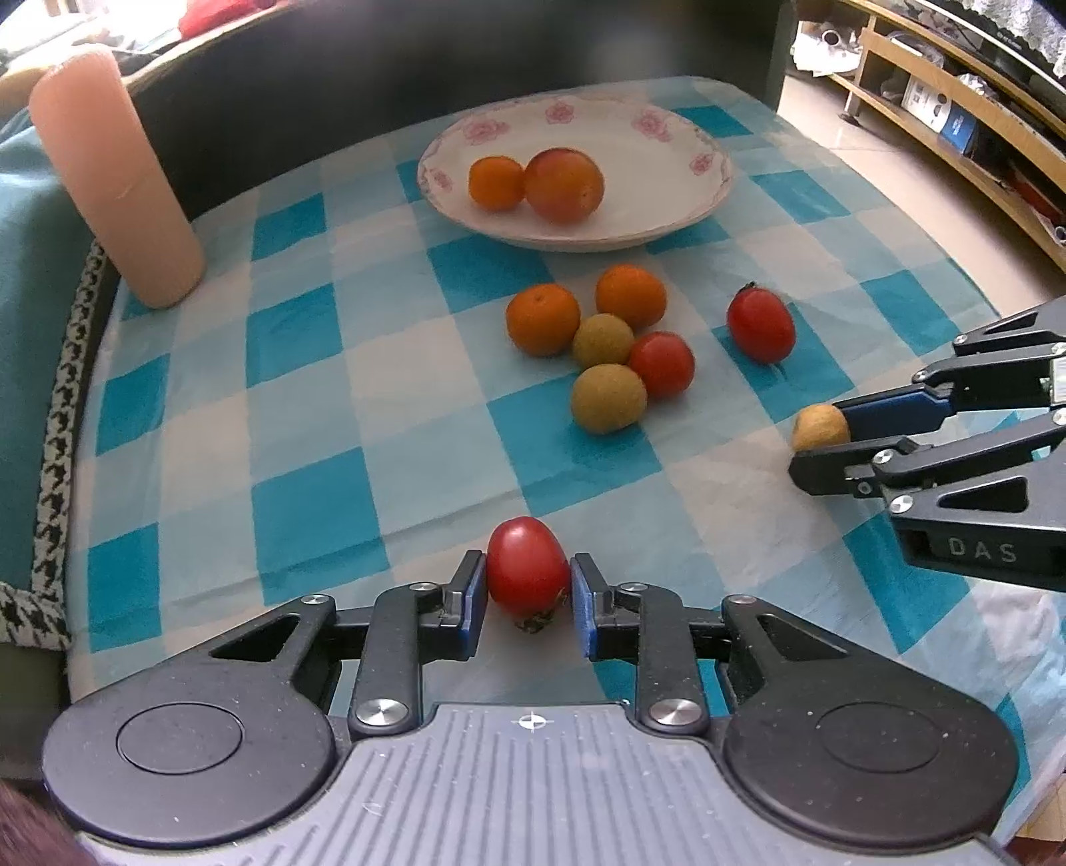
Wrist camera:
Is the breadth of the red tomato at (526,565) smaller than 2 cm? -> no
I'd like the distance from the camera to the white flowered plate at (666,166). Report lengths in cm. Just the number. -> 27.6
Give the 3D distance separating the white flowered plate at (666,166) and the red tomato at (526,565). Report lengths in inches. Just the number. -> 10.6
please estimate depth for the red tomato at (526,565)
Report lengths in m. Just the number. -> 0.145
